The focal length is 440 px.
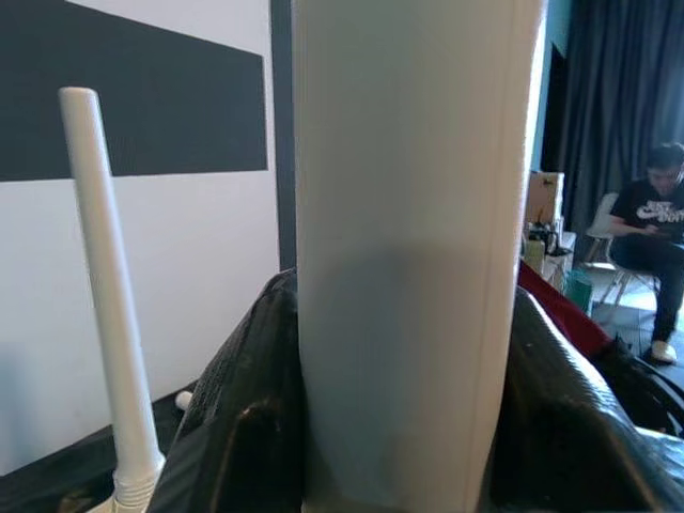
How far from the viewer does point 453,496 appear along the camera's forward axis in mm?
61

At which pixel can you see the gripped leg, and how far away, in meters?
[412,257], 0.055 meters

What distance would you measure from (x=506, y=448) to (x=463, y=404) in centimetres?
1.0

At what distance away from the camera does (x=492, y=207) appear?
0.056m

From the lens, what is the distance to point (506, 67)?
0.179 feet

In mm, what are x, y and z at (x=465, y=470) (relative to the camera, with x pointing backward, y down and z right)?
(-61, 30, 17)

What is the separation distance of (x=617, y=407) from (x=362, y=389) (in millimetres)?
32

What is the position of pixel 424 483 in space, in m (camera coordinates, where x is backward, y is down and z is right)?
(-0.060, 0.032, 0.011)

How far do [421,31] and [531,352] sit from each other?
45mm

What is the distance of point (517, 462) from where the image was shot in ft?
0.189

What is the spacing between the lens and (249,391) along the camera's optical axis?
5.6 cm

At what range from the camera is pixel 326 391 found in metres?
0.061

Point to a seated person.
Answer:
(651, 241)

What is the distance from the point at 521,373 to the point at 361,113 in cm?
4.1

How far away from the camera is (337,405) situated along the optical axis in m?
0.060

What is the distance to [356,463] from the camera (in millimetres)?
61
